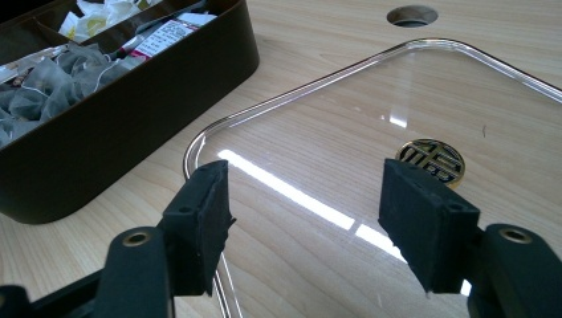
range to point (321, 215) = 170 millimetres.
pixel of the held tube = Not in view.
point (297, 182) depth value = 189 millimetres.
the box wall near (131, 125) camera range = 207 millimetres.
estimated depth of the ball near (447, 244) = No ball in this image.
